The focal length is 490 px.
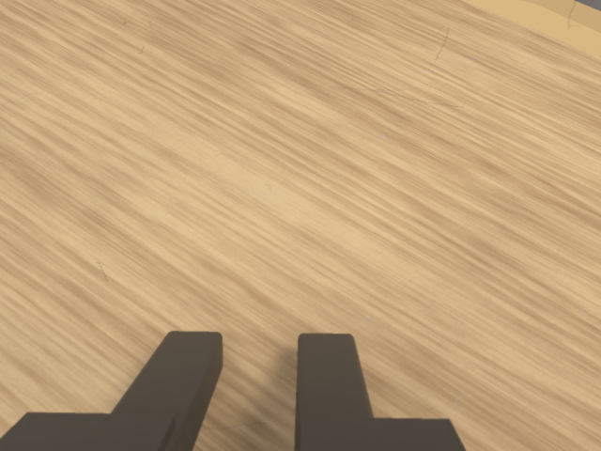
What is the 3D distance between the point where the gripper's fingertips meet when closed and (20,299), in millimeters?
64

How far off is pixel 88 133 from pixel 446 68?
0.127 meters

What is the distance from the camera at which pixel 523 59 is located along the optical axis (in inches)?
7.34

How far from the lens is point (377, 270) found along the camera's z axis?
0.452 feet

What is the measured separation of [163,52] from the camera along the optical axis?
0.576ft

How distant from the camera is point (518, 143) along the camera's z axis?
165 mm

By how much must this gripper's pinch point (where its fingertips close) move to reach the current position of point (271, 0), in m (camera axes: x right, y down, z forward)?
(-0.002, -0.119, 0.074)

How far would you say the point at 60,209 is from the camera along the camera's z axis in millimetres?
141

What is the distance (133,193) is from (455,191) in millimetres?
98

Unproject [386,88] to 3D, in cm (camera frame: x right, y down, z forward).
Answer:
(3.0, -4.8, 17.4)

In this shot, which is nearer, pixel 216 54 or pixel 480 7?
pixel 216 54

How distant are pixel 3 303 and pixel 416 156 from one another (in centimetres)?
12.6

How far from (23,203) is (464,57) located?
15.8 centimetres

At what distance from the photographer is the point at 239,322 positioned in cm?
12.8

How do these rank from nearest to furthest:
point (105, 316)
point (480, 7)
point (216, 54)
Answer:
point (105, 316), point (216, 54), point (480, 7)

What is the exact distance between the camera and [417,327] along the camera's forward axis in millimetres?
130

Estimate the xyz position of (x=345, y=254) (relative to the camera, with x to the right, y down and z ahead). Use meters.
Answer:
(0.013, 0.008, 0.140)

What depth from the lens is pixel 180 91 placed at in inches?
6.56

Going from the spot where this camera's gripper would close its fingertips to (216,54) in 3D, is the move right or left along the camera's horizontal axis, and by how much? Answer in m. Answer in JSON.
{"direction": "left", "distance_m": 0.021}

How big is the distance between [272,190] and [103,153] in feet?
0.176

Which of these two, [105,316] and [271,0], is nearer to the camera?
[105,316]

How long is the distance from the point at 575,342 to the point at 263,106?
4.60 inches

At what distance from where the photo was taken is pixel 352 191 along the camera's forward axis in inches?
5.93

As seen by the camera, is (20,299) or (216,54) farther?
(216,54)

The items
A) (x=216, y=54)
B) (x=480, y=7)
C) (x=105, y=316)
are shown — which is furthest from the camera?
(x=480, y=7)

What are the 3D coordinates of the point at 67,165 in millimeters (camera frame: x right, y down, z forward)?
(-70, -18, 148)
